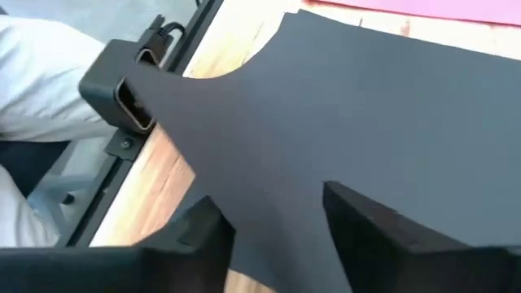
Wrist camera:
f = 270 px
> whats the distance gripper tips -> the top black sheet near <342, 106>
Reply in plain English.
About 0.124 meters straight-line.
